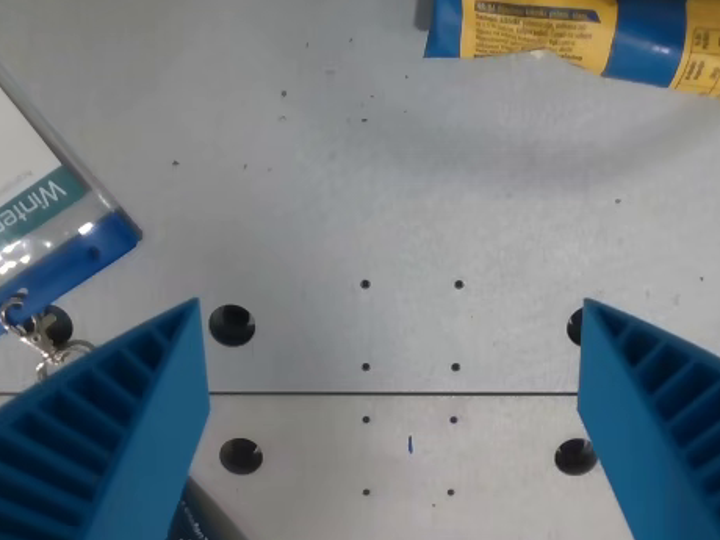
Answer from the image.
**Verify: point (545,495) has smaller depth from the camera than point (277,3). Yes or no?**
no

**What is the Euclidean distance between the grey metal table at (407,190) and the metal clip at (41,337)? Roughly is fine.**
15 cm

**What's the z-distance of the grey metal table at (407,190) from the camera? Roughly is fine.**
35 cm

